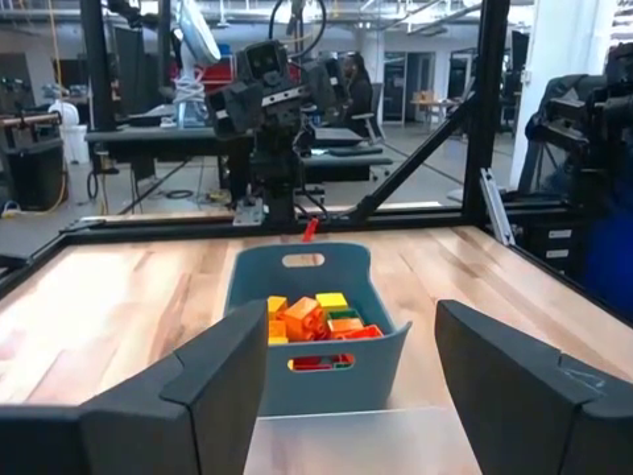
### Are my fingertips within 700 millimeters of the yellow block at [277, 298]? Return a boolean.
True

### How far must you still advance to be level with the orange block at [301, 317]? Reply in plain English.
Along the tool axis, the orange block at [301, 317] sits beyond the tool tip by 267 millimeters.

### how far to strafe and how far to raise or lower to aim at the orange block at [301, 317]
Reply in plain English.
The horizontal and vertical correction to target the orange block at [301, 317] is 24 millimeters to the left and 154 millimeters down.

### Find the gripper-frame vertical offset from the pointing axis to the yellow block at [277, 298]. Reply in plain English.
The TCP, moving up or down in the end effector's frame to center on the yellow block at [277, 298], needs to go 157 millimeters down.

